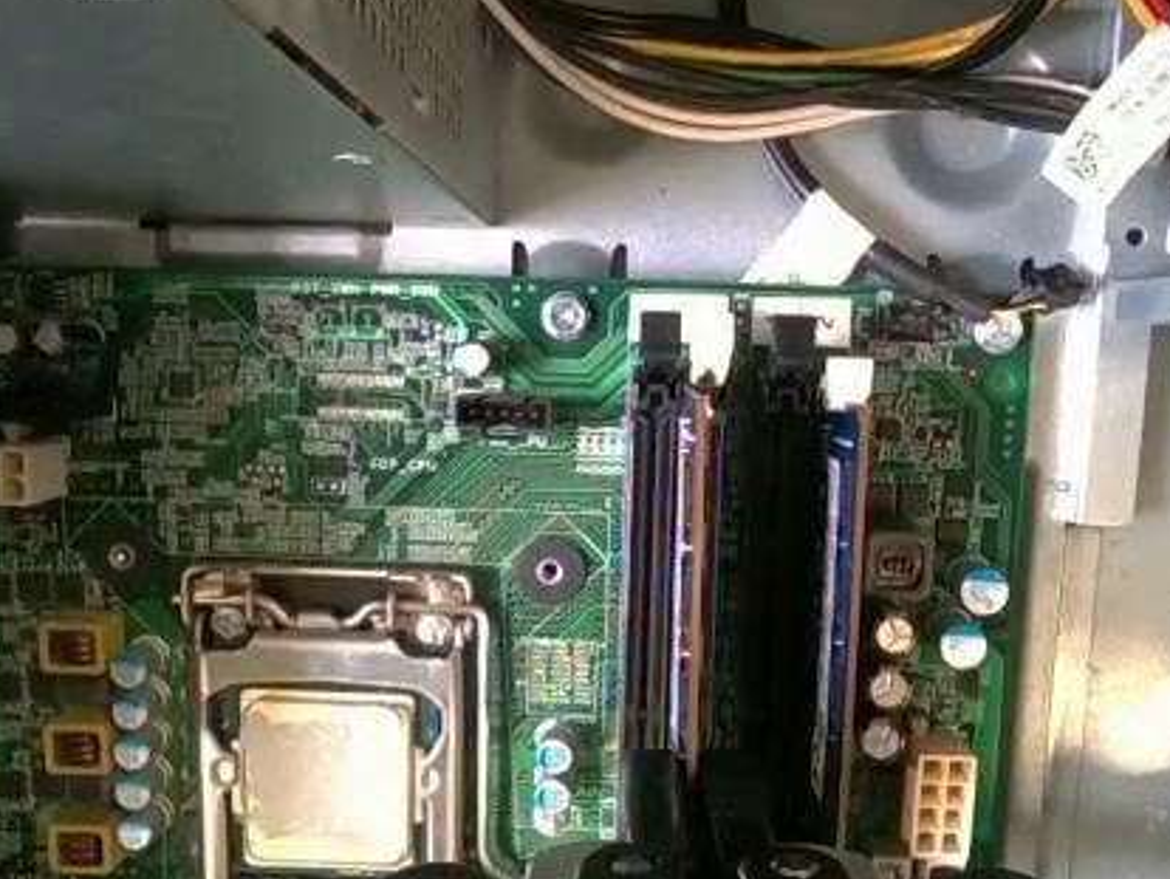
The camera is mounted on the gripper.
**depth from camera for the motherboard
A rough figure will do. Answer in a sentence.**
Looking through the camera, the motherboard is about 19 cm away.

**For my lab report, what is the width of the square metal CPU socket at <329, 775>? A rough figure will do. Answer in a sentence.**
In reality, the square metal CPU socket at <329, 775> is 3 cm wide.

